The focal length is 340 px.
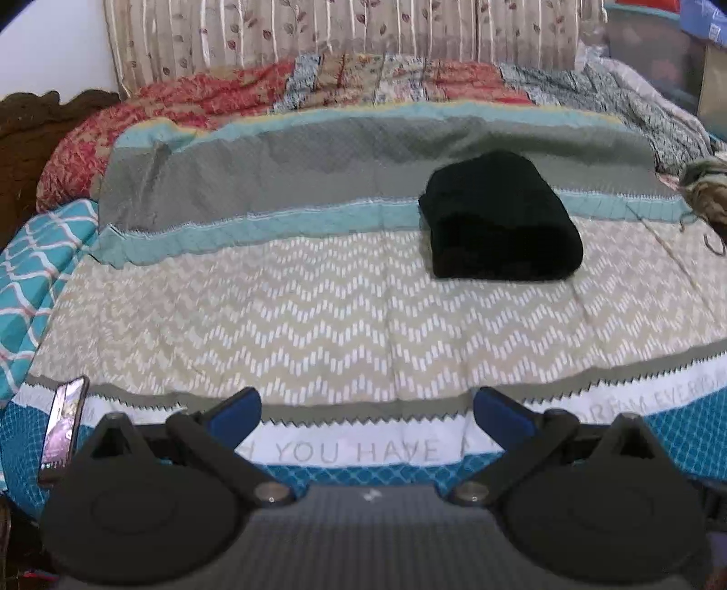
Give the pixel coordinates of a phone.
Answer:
(63, 429)

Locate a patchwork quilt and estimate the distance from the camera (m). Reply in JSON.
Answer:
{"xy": [363, 81], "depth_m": 0.848}

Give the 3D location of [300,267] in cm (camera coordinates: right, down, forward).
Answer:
(-9.3, -5.8, 43.5)

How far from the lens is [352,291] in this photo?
392mm

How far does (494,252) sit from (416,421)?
21.1cm

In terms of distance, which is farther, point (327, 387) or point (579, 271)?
point (579, 271)

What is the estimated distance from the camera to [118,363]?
33.6 cm

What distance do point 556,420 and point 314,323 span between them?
300mm

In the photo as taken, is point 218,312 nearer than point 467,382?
No

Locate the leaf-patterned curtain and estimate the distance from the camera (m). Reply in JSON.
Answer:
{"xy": [341, 32], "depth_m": 0.931}

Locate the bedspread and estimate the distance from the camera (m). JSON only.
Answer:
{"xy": [317, 317], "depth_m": 0.369}

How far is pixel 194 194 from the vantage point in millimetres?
607

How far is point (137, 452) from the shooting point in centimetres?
6.5

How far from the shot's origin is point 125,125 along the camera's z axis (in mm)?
629

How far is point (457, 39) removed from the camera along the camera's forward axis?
0.963 m

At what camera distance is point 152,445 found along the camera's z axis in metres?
0.079

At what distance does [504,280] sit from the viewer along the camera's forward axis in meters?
0.382

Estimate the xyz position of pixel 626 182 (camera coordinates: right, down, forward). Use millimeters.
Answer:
(546, -274, 527)

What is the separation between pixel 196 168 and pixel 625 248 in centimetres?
82.3

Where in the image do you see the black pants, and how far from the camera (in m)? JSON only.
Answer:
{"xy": [500, 223], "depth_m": 0.342}

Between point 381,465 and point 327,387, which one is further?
point 327,387

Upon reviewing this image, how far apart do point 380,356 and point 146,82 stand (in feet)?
4.982
